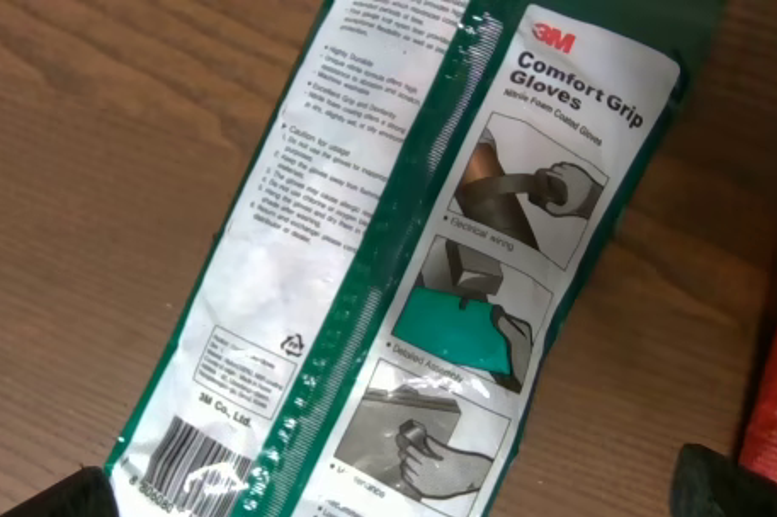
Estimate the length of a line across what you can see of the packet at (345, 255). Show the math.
Actual span ≈ 12.6 cm
Endpoints: (233, 204), (546, 349)
Apparent span = sqrt((546 - 233)^2 + (349 - 204)^2) = 345 px
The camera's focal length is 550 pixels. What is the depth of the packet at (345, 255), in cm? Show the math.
Depth = focal length * actual span / apparent span = 550 * 12.6 / 345 = 20.1 cm
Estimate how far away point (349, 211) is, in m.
0.201
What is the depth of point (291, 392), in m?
0.195
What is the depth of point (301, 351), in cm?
19.7
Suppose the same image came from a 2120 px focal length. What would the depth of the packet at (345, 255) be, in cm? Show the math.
Depth = focal length * actual span / apparent span = 2120 * 12.6 / 345 = 77.4 cm
